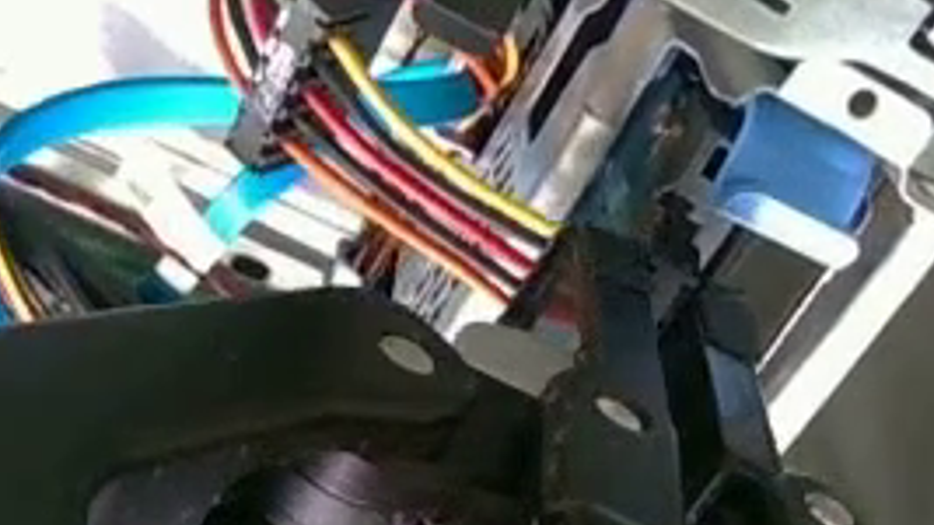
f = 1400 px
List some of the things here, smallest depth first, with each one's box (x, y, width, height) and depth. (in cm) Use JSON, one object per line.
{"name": "blue plastic latch", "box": [714, 94, 161, 176], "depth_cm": 15.0}
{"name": "blue cable", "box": [203, 164, 101, 81], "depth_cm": 25.0}

